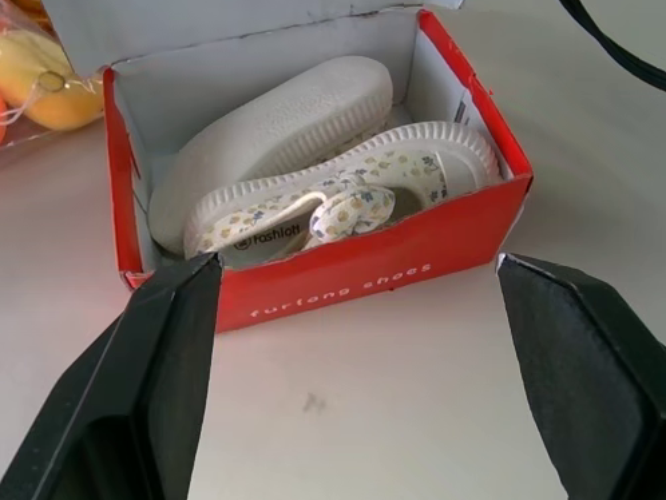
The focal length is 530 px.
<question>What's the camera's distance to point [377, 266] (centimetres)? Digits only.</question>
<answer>25.2</answer>
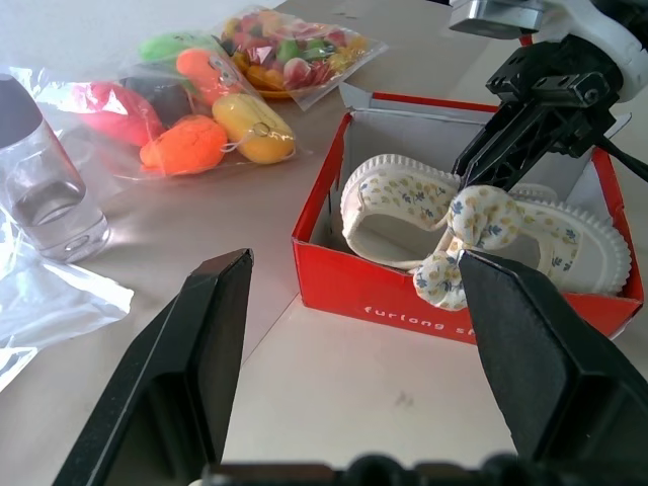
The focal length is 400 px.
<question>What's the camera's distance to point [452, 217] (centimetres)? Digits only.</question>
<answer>18.2</answer>
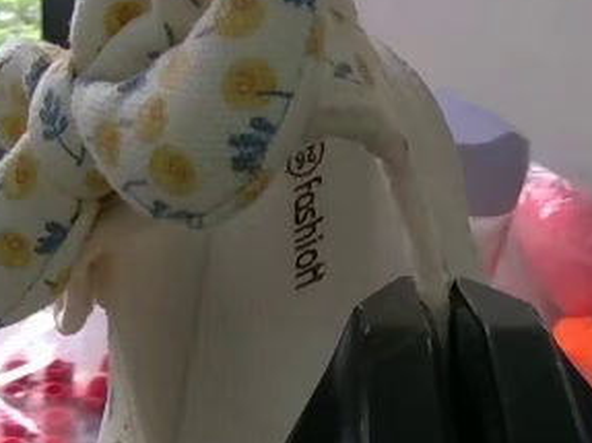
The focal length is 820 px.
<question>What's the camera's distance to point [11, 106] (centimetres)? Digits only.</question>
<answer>13.2</answer>
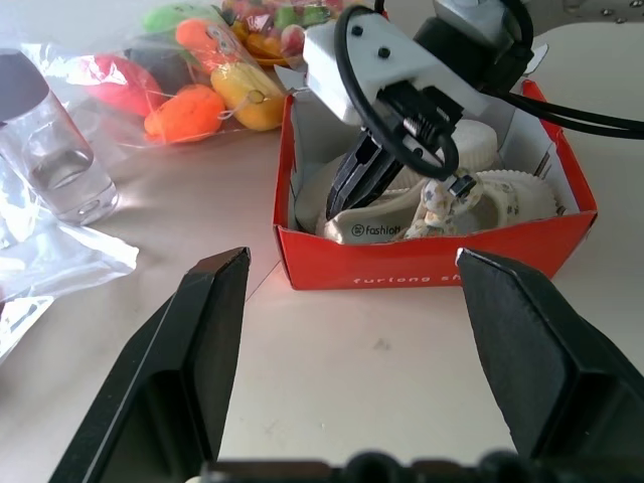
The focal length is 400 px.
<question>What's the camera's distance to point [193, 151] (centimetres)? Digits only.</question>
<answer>37.7</answer>
